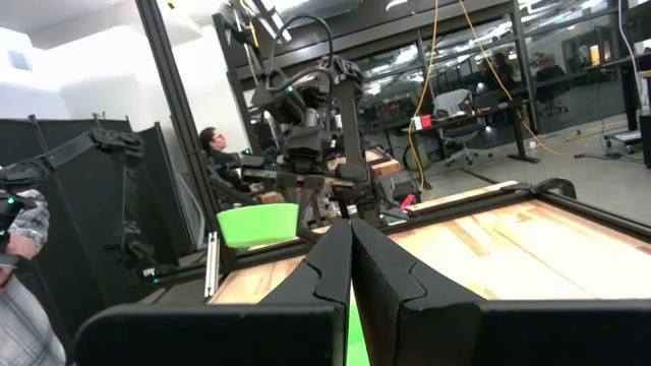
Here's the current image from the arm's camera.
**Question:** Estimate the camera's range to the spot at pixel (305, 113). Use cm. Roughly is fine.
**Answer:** 52 centimetres

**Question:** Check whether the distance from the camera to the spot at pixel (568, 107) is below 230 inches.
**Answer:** yes

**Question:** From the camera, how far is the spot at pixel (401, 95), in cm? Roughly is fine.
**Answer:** 368 centimetres

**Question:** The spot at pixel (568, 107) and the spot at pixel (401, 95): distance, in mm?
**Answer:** 1847 millimetres

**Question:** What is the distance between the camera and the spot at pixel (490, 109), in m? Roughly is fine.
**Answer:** 3.55 metres

